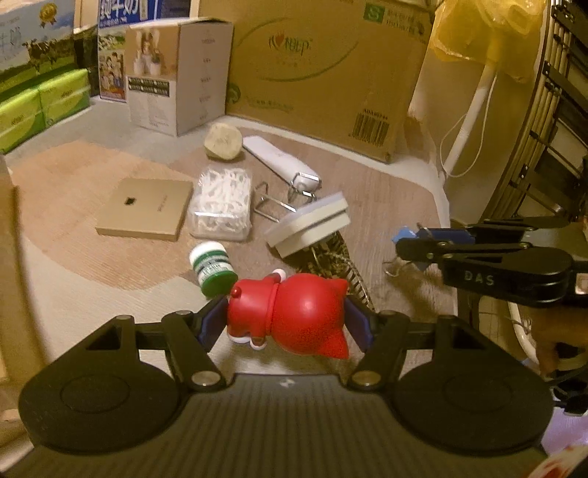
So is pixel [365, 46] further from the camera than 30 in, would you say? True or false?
False

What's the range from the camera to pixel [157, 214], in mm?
Somewhere near 247 mm.

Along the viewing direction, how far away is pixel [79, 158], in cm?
31 cm from the camera.

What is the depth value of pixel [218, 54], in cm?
It's roughly 37 cm from the lens.

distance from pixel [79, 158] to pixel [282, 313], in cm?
Approximately 39 cm.

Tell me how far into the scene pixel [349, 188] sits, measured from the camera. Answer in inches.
14 in, roughly.

